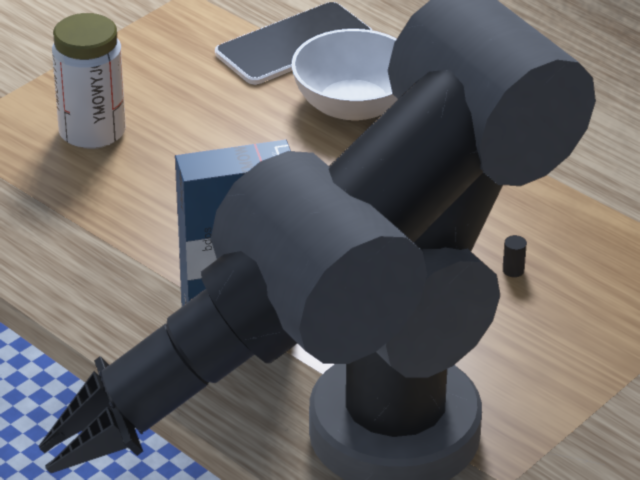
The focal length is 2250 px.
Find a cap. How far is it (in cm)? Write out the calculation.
Location: (514, 256)
Endpoints: (512, 276), (516, 235)
Span in the image = √((516 - 512)² + (276 - 235)²) = 41 px
Real span ≈ 3.5 cm
Depth = focal length · real span / span in the image = 2250 · 3.5 / 41 = 192.1 cm
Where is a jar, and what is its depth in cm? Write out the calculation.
Location: (88, 80)
Endpoints: (84, 13), (92, 148)
Span in the image = √((92 - 84)² + (148 - 13)²) = 135 px
Real span ≈ 12.3 cm
Depth = focal length · real span / span in the image = 2250 · 12.3 / 135 = 205.0 cm
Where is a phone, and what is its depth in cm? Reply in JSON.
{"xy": [282, 42], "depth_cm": 217.0}
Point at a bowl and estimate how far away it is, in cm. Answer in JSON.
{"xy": [346, 73], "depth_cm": 212.9}
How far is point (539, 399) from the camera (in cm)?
179.3
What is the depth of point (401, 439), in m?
1.706
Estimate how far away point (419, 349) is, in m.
1.628
